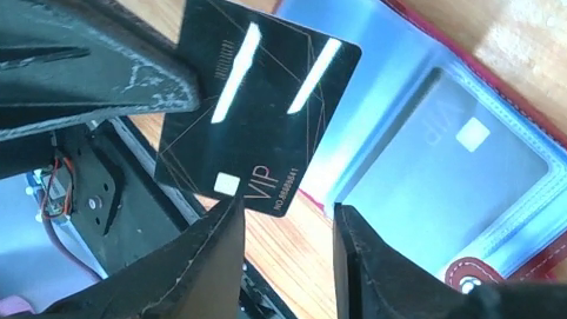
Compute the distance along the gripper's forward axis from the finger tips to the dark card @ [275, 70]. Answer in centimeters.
3.9 cm.

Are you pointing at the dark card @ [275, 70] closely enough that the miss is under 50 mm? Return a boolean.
True

